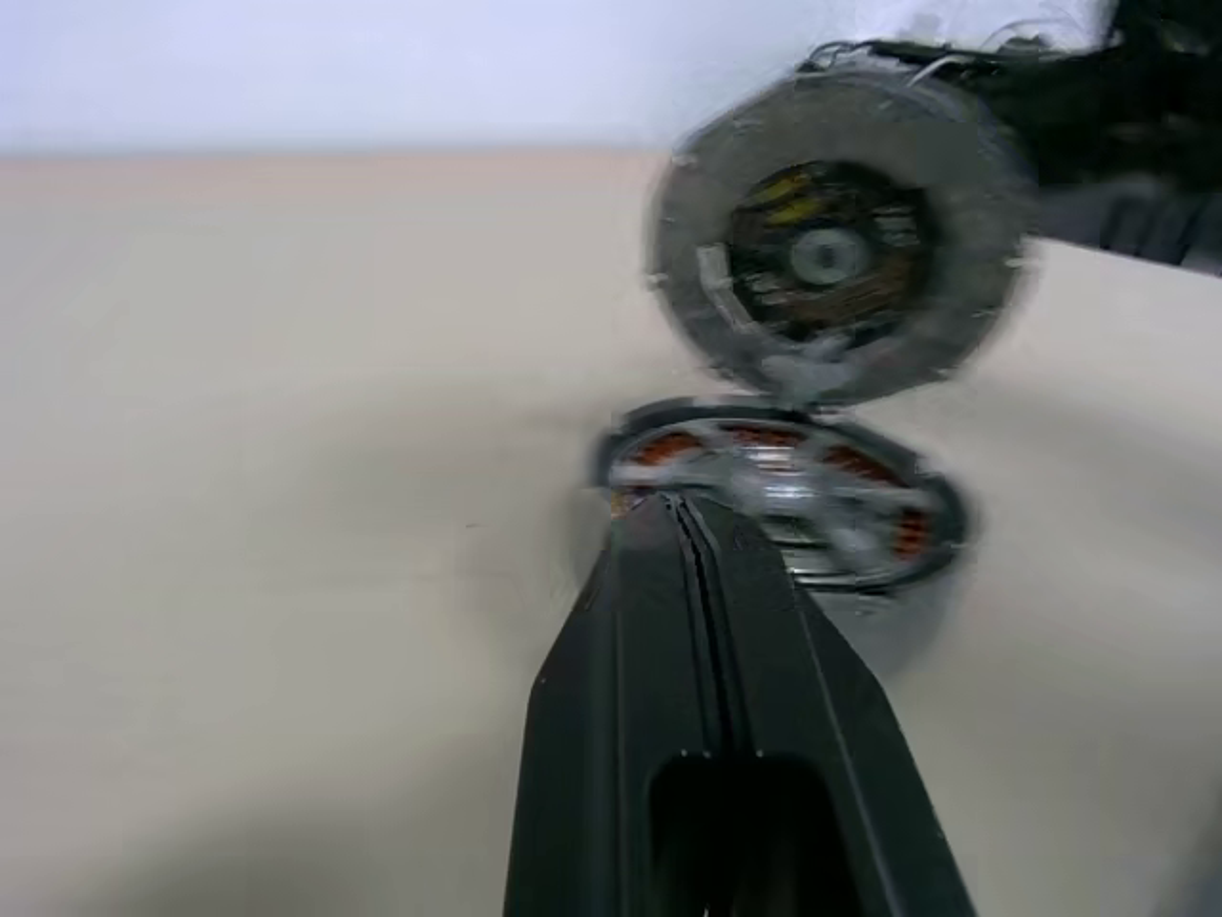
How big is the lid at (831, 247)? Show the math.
Actual size ≈ 7.8 cm
Opposite edges: (686, 335), (1005, 143)
Apparent size = √((1005 − 686)² + (335 − 143)²) = 372 px
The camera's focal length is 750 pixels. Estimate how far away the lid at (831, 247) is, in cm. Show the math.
Distance = focal length × actual size / apparent size = 750 × 7.8 / 372 = 15.7 cm
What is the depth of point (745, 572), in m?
0.074
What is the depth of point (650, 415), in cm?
20.2
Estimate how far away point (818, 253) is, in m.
0.164
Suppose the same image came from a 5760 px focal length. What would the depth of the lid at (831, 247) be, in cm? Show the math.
Distance = focal length × actual size / apparent size = 5760 × 7.8 / 372 = 120.8 cm
